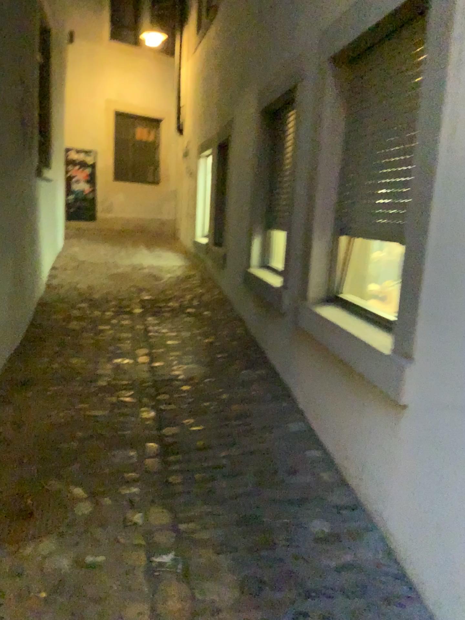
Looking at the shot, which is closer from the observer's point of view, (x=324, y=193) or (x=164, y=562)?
(x=164, y=562)

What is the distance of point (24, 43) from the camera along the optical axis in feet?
11.9

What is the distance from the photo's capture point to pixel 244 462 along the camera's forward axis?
2.25 m

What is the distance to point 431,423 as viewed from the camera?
1478 mm

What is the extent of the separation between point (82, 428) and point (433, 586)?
163 centimetres

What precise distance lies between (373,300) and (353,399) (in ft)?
1.34

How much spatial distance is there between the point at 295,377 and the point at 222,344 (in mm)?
1137

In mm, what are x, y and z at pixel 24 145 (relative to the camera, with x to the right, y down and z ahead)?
(-1562, -1190, 3885)

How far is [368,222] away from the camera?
214cm

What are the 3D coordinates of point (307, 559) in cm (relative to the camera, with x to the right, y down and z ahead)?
(25, 84, 169)

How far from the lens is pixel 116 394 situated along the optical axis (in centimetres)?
286

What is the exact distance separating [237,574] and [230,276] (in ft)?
10.5

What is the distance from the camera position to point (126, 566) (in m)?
1.63

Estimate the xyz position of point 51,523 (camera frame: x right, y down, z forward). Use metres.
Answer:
(-0.63, 0.76, 1.79)

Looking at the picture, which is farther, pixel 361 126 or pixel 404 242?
pixel 361 126

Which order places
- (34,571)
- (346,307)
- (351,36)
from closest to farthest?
(34,571) < (351,36) < (346,307)

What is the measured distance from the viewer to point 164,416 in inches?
105

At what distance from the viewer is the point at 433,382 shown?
1473 mm

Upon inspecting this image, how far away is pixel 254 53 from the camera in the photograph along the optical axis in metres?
3.92

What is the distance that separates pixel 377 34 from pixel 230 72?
10.2 feet

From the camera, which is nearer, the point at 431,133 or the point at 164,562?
the point at 431,133

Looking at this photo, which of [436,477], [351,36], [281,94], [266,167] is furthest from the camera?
[266,167]

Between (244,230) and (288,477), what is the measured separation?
242cm
